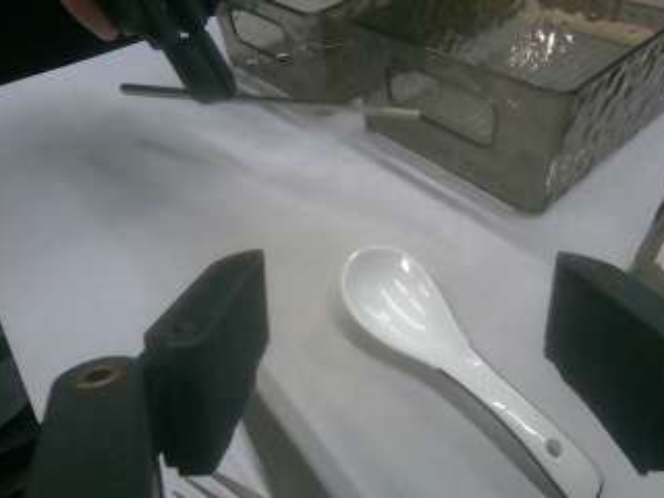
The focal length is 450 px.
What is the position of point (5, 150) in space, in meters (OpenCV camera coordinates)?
(-0.257, -0.078, 0.375)

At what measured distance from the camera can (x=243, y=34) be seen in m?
0.384

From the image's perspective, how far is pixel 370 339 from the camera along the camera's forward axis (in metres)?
0.212

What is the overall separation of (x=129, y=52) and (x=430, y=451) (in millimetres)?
488

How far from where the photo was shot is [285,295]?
0.236 metres

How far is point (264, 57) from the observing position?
375 mm

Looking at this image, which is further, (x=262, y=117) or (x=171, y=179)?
(x=262, y=117)

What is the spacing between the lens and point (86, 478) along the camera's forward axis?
0.160ft

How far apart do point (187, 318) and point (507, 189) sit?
22.3cm

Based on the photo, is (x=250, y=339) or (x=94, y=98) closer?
(x=250, y=339)

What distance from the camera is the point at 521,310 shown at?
0.211 metres

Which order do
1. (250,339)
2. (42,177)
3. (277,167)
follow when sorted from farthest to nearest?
(42,177) > (277,167) > (250,339)

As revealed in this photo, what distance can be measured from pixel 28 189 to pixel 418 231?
0.903ft

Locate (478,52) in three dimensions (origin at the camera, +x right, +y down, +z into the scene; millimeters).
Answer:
(126, -169, 378)

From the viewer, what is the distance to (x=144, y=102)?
40.5cm

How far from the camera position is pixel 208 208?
0.294 metres

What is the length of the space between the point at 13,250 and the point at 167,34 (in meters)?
0.161

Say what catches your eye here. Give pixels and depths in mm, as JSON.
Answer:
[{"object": "spoon", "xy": [467, 374], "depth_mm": 179}]
